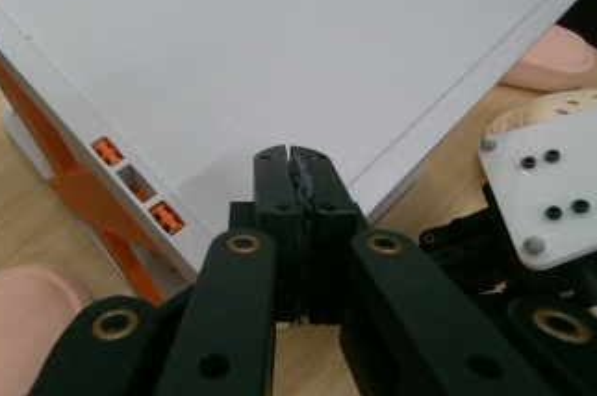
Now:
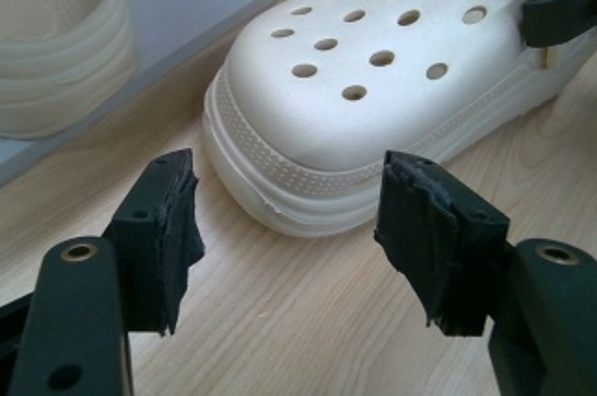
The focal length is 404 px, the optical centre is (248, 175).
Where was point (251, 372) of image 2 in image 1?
out of view
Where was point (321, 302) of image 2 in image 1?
out of view
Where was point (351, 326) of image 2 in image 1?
out of view
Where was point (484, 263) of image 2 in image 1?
on the gripper
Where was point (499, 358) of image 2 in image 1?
on the gripper
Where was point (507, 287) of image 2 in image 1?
on the gripper
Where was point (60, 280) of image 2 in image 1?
on the gripper
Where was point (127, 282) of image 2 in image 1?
on the gripper
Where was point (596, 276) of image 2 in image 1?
on the gripper
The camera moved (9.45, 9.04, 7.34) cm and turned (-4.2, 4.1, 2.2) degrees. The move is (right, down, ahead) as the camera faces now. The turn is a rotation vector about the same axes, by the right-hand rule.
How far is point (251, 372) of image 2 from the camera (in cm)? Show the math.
Match in image 1: out of view, so can't triangulate
Depth by eye ≈ 16.0 cm
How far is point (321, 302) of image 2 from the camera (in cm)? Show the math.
Match in image 1: out of view, so can't triangulate
Depth by eye ≈ 17.7 cm
